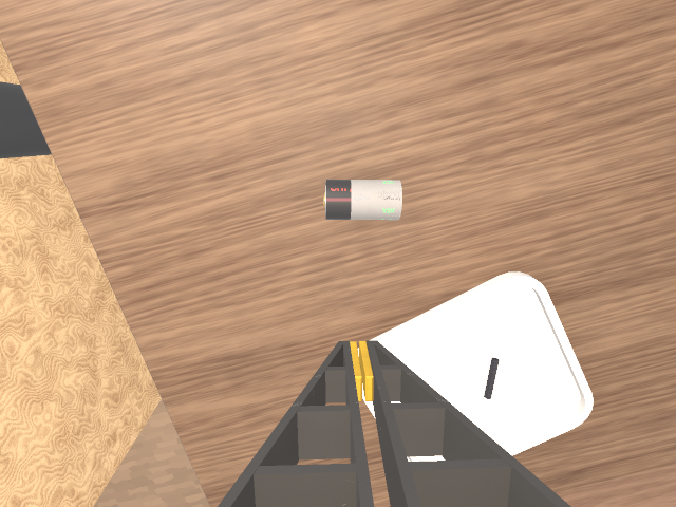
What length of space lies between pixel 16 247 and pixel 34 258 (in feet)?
0.111

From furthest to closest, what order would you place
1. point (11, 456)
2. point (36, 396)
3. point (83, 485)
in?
point (83, 485)
point (36, 396)
point (11, 456)

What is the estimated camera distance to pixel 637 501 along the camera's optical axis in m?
0.571

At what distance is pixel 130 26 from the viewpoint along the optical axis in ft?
1.074

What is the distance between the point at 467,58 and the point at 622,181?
0.567 ft

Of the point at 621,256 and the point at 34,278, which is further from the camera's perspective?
the point at 34,278

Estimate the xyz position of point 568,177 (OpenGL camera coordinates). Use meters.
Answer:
(0.199, 0.065, -0.365)

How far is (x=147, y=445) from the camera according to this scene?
1.394m

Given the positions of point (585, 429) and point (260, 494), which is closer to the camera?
point (260, 494)

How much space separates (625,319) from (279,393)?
0.340m

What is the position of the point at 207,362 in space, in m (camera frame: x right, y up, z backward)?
(-0.125, -0.105, -0.408)

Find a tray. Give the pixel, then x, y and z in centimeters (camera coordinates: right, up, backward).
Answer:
(523, 348), at (17.7, -9.0, -40.6)

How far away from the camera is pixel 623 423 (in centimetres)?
43.5

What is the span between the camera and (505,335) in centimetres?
40.2

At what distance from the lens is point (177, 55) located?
0.333 m

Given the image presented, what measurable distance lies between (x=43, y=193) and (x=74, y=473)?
0.454 meters

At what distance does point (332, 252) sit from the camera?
14.95 inches

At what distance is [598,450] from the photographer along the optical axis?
0.444 metres

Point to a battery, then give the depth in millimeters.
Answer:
[363, 199], 334 millimeters
